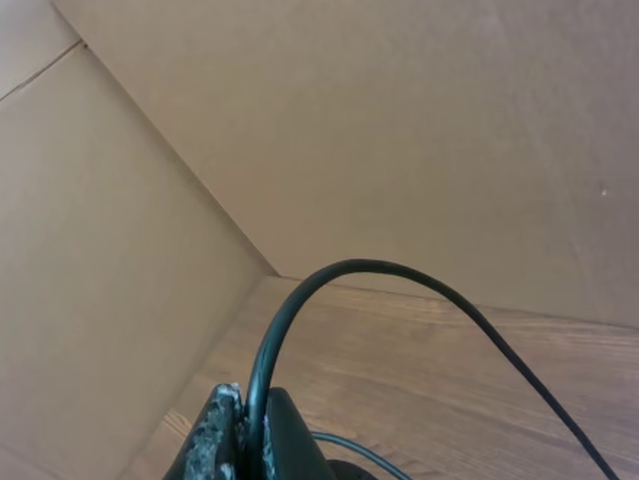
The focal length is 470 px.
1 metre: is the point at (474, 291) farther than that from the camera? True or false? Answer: false
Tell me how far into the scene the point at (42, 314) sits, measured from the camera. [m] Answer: The depth is 0.836 metres.
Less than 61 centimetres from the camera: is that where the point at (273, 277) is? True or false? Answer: false
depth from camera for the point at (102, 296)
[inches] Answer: Approximately 35.9 inches.
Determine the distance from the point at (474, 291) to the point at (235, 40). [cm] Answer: 49.8 centimetres
